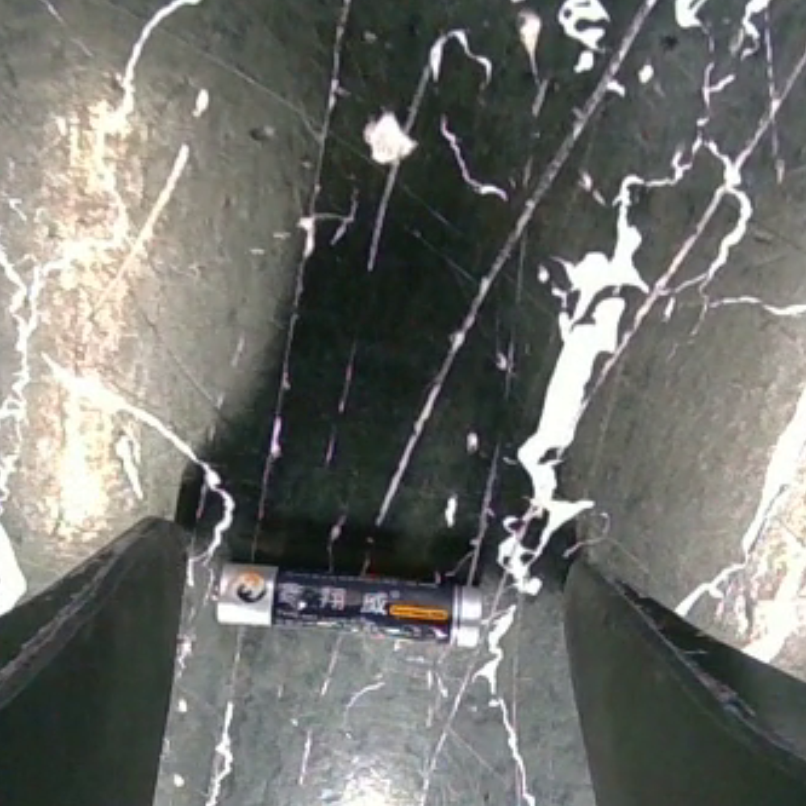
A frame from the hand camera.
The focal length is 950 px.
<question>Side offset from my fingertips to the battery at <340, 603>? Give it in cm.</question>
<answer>That's 0.4 centimeters left.</answer>
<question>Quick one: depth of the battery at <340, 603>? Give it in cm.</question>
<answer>Estimated at 14.9 centimeters.</answer>
